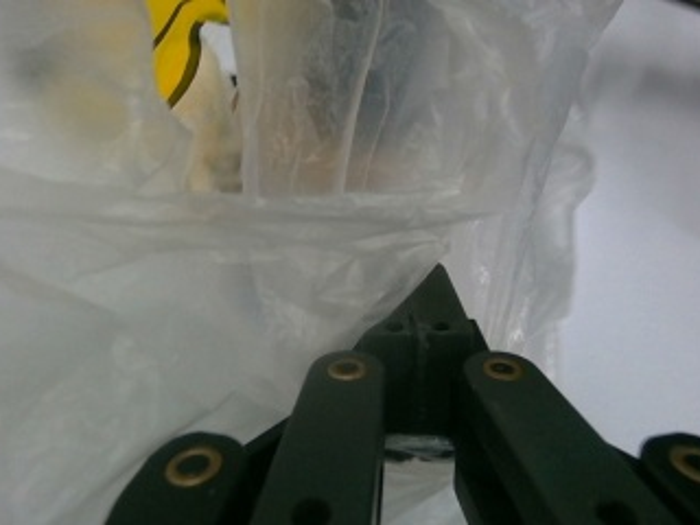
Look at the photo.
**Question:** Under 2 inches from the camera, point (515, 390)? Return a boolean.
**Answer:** False

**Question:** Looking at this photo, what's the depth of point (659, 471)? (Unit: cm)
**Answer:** 5.4

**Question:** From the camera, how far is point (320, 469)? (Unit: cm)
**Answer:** 5.3

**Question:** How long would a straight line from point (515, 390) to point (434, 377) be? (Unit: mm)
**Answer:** 15

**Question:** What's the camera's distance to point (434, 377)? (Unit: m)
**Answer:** 0.079

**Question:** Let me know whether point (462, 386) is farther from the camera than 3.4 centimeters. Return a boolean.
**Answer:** True

